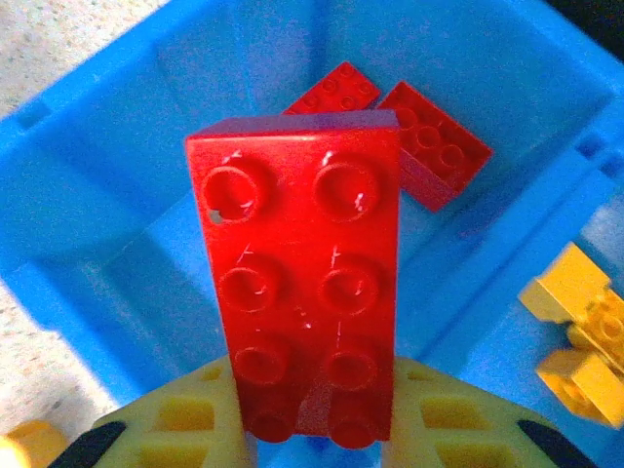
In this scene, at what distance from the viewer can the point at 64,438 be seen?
208 millimetres

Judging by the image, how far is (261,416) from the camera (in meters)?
0.072

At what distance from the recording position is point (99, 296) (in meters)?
0.202

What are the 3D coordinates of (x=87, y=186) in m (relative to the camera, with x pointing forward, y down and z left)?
(0.168, -0.023, 0.100)

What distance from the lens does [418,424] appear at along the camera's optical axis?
0.062 m

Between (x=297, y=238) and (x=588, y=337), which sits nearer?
(x=297, y=238)

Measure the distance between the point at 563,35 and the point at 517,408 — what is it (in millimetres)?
148

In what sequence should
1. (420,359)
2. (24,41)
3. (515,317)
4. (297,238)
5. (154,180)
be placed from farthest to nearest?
(24,41) → (515,317) → (154,180) → (420,359) → (297,238)

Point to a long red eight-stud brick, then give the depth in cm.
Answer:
(302, 282), 6.4 cm

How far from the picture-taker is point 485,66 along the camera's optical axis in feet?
0.573

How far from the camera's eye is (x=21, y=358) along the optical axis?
0.708 feet

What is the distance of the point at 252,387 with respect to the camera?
0.071 metres

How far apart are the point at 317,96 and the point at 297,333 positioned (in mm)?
195

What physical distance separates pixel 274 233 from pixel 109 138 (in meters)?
0.130

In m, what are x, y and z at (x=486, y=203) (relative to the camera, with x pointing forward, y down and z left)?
(0.175, -0.016, -0.079)

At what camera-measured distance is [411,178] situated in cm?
22.0

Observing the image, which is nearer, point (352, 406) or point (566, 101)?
point (352, 406)

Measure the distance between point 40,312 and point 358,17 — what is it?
0.715ft
